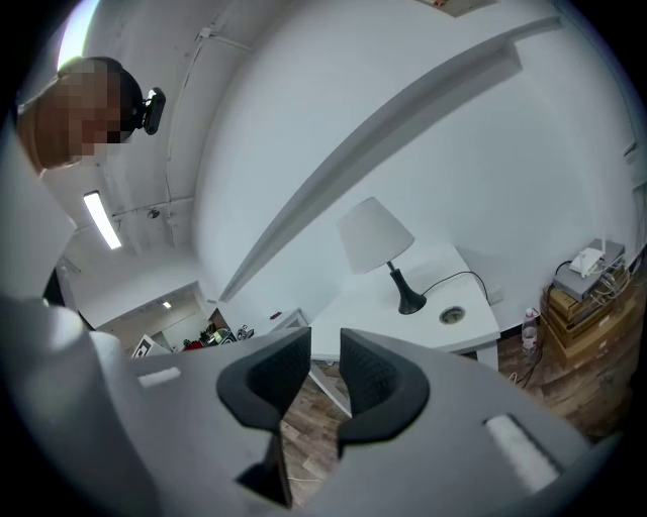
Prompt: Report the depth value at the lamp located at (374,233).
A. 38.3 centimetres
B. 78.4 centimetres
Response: A. 38.3 centimetres

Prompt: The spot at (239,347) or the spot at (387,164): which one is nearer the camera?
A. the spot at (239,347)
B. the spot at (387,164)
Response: A. the spot at (239,347)

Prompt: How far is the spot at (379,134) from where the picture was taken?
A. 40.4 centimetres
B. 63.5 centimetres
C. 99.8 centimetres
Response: B. 63.5 centimetres

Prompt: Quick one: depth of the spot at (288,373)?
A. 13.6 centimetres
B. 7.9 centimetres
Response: B. 7.9 centimetres

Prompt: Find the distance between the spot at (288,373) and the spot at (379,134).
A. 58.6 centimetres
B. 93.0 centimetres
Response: B. 93.0 centimetres

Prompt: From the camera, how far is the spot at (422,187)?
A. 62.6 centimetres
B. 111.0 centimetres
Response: A. 62.6 centimetres

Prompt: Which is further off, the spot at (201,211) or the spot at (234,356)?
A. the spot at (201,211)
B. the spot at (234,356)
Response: A. the spot at (201,211)

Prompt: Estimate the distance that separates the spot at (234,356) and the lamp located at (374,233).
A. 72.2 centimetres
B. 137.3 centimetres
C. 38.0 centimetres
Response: C. 38.0 centimetres

